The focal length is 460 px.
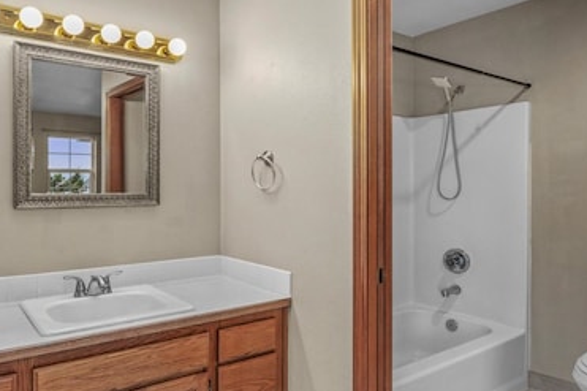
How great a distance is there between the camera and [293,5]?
212cm

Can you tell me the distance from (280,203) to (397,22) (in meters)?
1.90

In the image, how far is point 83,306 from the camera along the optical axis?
1916mm

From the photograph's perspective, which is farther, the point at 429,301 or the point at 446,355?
the point at 429,301

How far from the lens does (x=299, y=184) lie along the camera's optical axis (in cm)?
210

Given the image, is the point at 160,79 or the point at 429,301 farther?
the point at 429,301

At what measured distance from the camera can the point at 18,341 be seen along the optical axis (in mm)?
1393

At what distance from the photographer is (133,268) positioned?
87.7 inches

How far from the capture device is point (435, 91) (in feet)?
11.7

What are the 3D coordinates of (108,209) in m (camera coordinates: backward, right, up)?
(-2.18, -0.93, -0.07)

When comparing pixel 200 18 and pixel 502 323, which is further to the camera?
pixel 502 323

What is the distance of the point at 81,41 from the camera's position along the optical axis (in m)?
2.06

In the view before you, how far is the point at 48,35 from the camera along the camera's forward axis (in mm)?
1968

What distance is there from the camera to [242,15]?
2423 millimetres

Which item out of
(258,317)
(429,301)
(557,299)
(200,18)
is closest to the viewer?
(258,317)

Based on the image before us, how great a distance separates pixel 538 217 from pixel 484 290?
59cm

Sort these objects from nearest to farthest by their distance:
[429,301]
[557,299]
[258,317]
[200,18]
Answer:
[258,317] → [200,18] → [557,299] → [429,301]

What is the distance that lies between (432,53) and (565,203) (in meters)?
1.39

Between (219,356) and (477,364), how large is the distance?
1.59 metres

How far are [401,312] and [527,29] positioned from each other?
206cm

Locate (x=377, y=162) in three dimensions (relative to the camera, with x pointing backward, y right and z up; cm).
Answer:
(-183, 31, 13)

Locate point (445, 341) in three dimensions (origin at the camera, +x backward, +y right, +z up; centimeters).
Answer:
(-340, 104, -103)

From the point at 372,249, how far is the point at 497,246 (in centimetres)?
180
